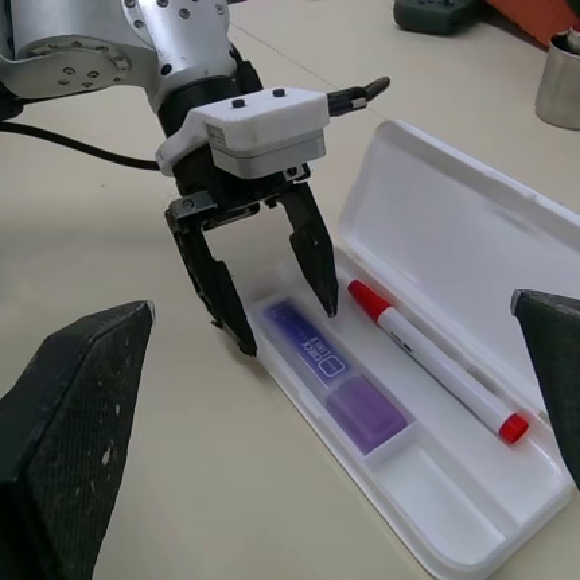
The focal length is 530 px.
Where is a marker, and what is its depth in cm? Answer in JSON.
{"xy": [508, 424], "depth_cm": 25.7}
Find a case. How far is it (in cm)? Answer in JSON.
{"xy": [442, 233], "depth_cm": 29.6}
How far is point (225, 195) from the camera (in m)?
0.267
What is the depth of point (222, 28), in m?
0.282
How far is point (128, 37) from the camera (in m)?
0.263
